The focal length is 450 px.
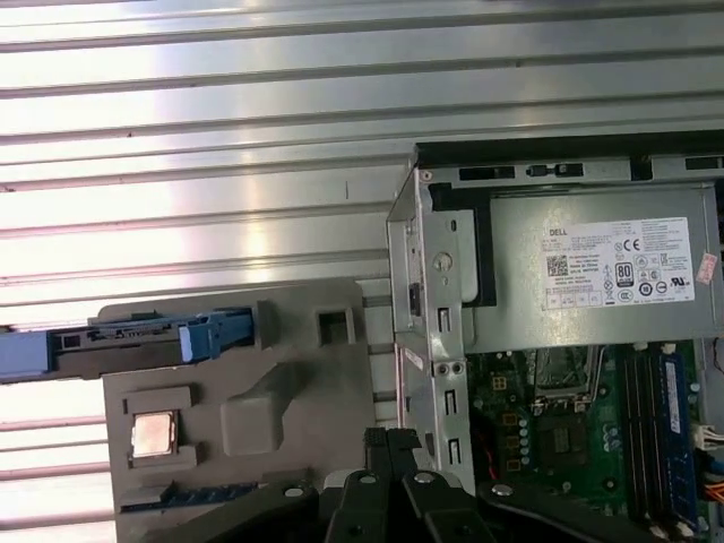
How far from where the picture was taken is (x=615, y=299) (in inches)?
8.79

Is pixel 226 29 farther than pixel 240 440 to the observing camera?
Yes

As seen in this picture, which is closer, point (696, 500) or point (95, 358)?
point (95, 358)

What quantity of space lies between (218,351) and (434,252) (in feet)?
0.424

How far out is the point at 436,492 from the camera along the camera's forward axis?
10.5cm

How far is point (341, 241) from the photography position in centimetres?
38.1

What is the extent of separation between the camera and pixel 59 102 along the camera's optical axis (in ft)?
1.252

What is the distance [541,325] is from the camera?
222 millimetres

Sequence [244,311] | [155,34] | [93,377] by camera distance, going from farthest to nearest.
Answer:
[155,34]
[244,311]
[93,377]

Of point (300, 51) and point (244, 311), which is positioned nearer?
point (244, 311)

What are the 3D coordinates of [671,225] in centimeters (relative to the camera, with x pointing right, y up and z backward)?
(15.8, 2.6, -22.5)

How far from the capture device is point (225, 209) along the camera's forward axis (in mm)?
380

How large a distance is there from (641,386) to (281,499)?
1.165 ft

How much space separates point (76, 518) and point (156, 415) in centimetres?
11.4

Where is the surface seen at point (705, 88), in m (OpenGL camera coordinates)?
(0.308, 0.167, -0.395)

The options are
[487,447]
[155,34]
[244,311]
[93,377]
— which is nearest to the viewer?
[93,377]

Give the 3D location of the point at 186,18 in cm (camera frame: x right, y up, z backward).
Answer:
(-15.1, 22.5, -38.7)

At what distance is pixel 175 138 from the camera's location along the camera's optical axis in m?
0.382

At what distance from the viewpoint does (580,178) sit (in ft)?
0.706

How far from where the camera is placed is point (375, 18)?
0.390 m

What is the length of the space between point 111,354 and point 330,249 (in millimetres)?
198

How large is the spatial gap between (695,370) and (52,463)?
0.538 m

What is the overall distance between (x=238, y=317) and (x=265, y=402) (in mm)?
88
